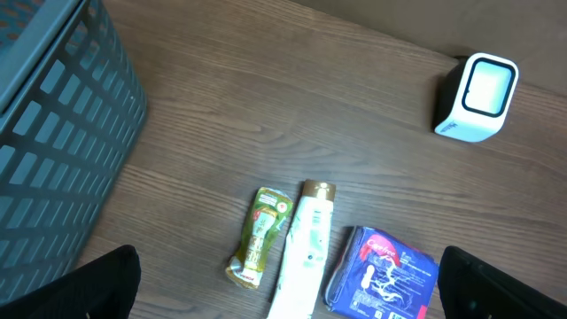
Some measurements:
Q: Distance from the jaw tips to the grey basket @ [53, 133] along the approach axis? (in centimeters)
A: 15.5
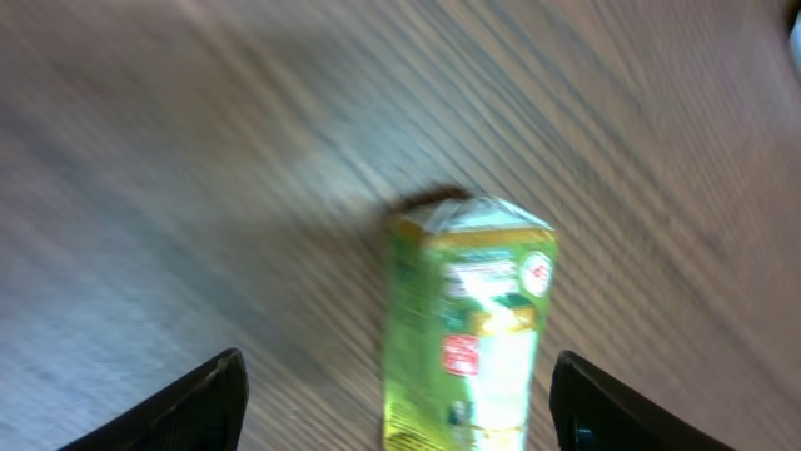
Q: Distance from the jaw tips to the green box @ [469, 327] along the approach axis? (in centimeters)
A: 3.8
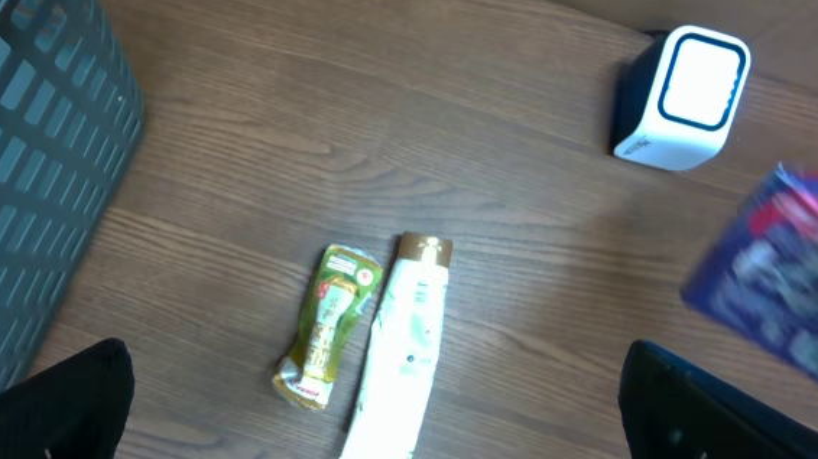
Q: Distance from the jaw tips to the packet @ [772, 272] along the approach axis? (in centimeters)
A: 18.9
